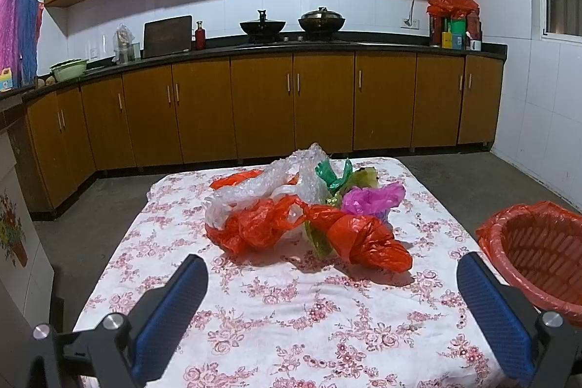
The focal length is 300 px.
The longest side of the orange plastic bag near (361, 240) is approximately 11.2 cm.
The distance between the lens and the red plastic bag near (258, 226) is 36.5 cm.
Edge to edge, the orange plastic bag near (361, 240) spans 5.8 cm.
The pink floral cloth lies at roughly 25.3 cm from the camera.
